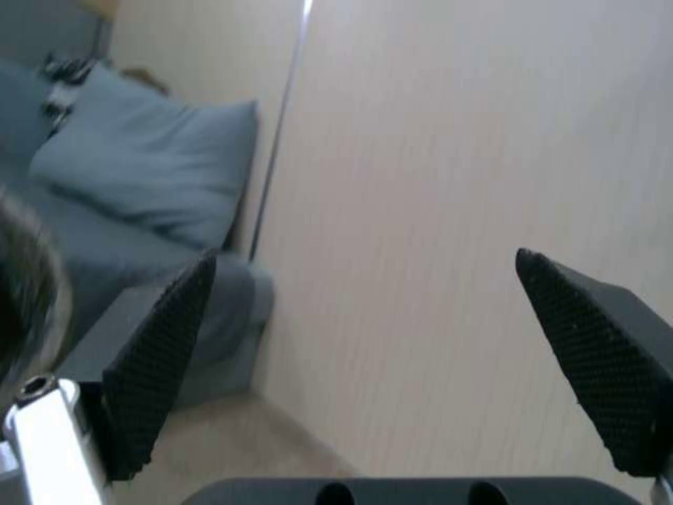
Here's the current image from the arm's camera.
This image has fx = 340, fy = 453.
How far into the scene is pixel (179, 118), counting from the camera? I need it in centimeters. Approx. 107.4 centimeters
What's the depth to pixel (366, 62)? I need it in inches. Approx. 36.1 inches
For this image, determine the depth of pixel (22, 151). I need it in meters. Approx. 1.349 meters
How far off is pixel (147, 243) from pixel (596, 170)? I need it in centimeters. Approx. 96.5 centimeters
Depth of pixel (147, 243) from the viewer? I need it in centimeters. Approx. 80.3 centimeters
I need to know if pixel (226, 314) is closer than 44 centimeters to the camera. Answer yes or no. No
